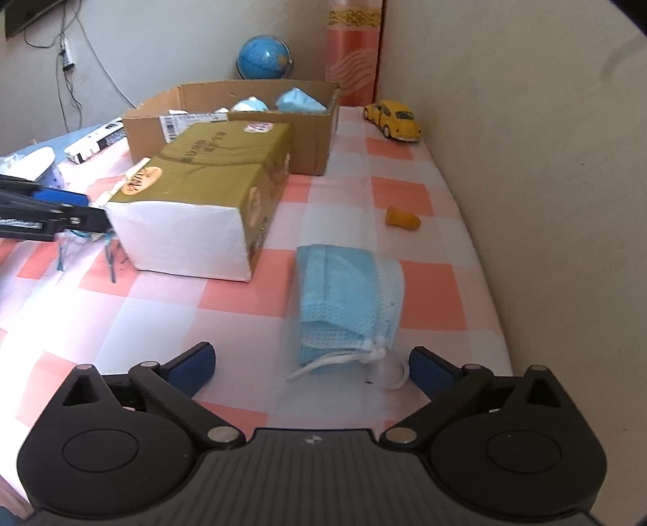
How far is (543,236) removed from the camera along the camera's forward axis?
142 mm

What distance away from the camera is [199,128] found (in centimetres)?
22.2

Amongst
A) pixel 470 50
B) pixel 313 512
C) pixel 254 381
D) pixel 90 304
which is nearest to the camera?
pixel 313 512

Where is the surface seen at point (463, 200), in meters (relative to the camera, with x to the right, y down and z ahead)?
(0.141, -0.073, 0.254)

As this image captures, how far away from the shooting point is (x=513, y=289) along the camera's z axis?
171 millimetres

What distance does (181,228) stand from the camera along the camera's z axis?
0.519 ft

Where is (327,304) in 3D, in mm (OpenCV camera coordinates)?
(6, 12, 136)

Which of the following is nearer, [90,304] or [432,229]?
[90,304]

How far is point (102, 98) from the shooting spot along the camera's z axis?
3.450ft

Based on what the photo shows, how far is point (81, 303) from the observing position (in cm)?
17.1

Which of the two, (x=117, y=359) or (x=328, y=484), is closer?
(x=328, y=484)

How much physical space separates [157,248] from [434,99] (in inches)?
14.28

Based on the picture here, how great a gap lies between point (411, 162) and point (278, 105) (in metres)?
0.16

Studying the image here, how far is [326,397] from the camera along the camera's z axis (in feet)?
0.46

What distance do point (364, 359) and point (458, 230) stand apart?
0.533 feet

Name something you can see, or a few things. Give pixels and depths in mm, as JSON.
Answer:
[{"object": "blue face mask", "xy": [349, 299], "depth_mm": 139}, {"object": "yellow toy car", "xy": [394, 119], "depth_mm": 341}]

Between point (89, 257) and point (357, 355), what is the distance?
8.95 inches

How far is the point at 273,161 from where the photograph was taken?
20.1 centimetres
